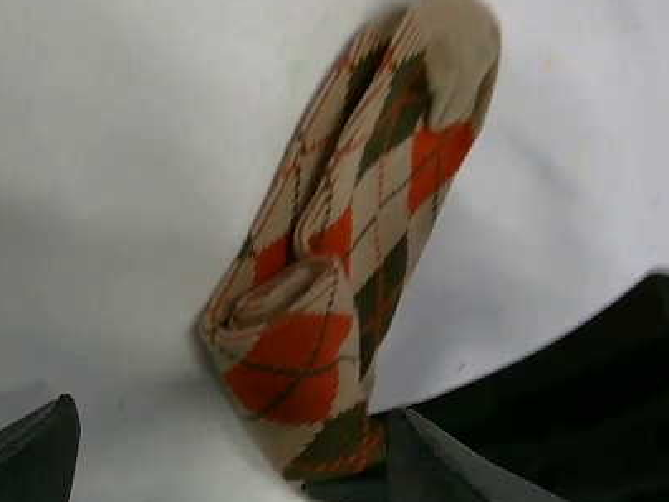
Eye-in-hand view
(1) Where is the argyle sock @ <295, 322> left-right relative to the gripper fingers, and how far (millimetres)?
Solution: That's 16 mm to the right.
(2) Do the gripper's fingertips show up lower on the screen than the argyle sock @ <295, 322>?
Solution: Yes.
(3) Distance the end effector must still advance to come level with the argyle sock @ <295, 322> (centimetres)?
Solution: About 3.7 cm, forward only.
